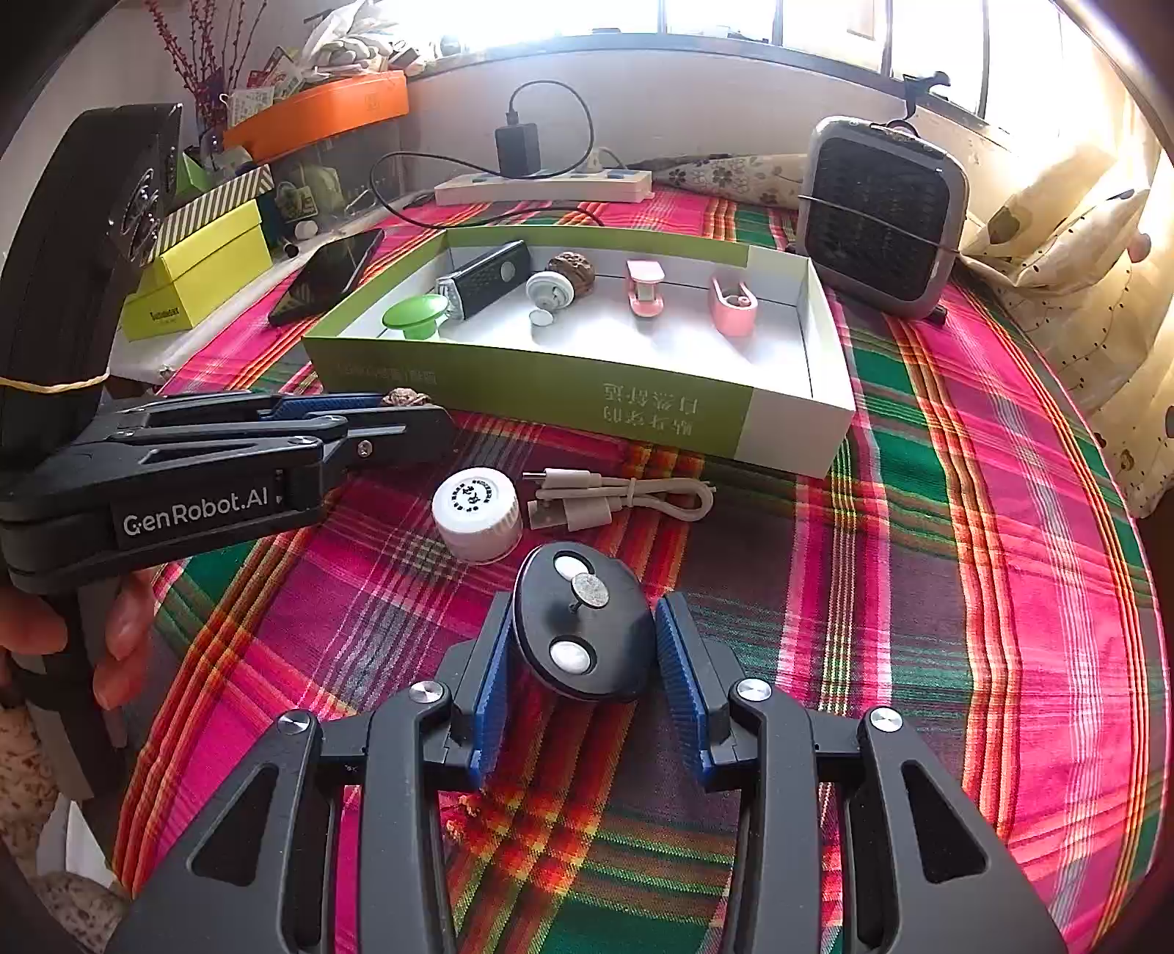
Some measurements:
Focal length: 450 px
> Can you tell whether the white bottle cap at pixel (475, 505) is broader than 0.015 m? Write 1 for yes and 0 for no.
1
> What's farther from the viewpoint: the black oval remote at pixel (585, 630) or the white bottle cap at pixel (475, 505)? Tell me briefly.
The white bottle cap is the more distant one.
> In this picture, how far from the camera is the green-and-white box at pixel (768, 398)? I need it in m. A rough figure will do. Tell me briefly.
Looks like 0.14 m.
